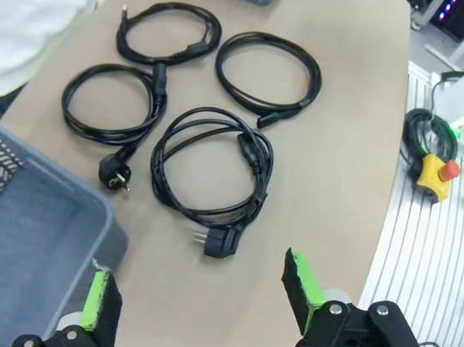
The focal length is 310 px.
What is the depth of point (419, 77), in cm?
67.4
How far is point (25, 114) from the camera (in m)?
0.41
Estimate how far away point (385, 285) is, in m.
0.50
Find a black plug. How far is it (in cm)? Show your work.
Position in the image: (221, 241)
Opposite edges: (218, 229), (220, 258)
Size in the image = √((220 − 218)² + (258 − 229)²) = 29 px
Real size ≈ 3.4 cm
Distance = focal length × real size ÷ size in the image = 310 × 3.4 ÷ 29 = 36.3 cm
